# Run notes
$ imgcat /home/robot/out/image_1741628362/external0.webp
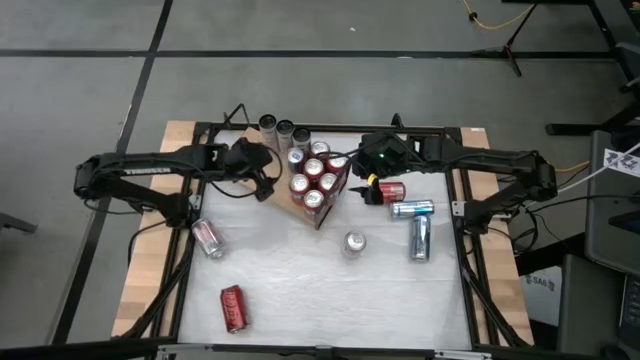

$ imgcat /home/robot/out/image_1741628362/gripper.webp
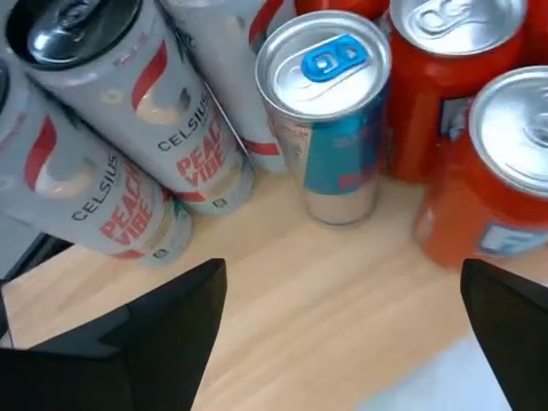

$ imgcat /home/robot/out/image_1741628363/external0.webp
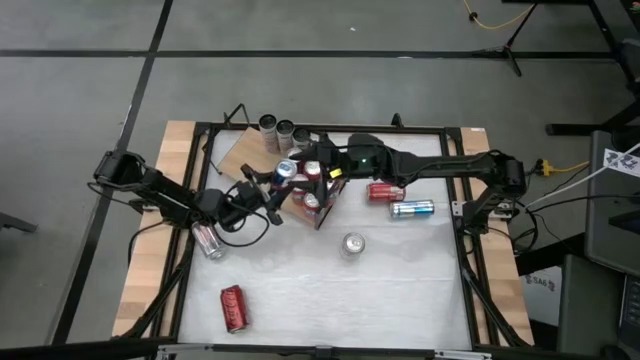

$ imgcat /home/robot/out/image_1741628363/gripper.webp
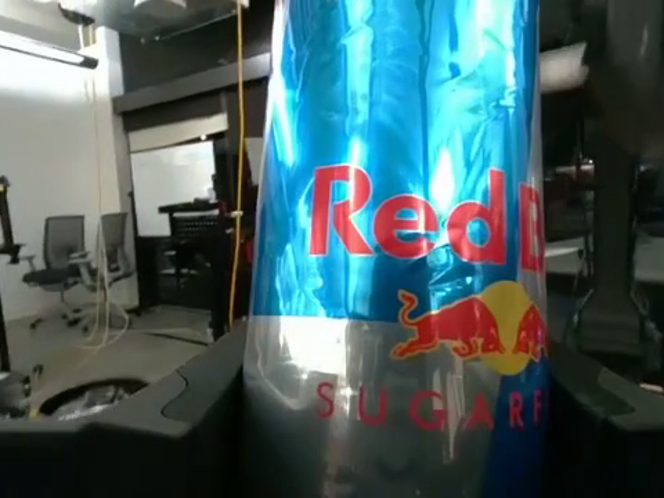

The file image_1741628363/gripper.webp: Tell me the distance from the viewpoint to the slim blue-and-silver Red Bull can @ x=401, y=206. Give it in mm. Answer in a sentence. From the lens, the slim blue-and-silver Red Bull can @ x=401, y=206 is about 67 millimeters away.
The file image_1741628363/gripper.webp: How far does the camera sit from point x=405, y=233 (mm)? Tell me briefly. Point x=405, y=233 has a depth from the camera of 67 millimeters.
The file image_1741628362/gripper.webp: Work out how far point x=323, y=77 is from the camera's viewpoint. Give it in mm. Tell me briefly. From the lens, point x=323, y=77 is about 138 millimeters away.
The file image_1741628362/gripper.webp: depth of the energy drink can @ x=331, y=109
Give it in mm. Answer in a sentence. Looking through the camera, the energy drink can @ x=331, y=109 is about 134 millimeters away.
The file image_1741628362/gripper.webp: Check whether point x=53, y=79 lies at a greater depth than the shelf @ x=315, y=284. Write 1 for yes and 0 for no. 0
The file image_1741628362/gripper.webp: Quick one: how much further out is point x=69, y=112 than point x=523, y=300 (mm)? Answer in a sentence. Measured from the camera, point x=69, y=112 sits behind point x=523, y=300 by 90 millimeters.
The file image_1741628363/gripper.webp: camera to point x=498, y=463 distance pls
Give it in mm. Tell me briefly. The range from the camera to point x=498, y=463 is 63 millimeters.
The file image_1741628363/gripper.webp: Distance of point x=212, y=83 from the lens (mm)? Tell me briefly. The camera sees point x=212, y=83 at a depth of 3782 millimeters.
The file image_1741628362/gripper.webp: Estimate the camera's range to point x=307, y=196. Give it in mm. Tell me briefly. Point x=307, y=196 appears at a camera distance of 209 millimeters.
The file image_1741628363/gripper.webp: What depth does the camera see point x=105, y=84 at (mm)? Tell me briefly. By my estimate, point x=105, y=84 is 4074 millimeters from the camera.
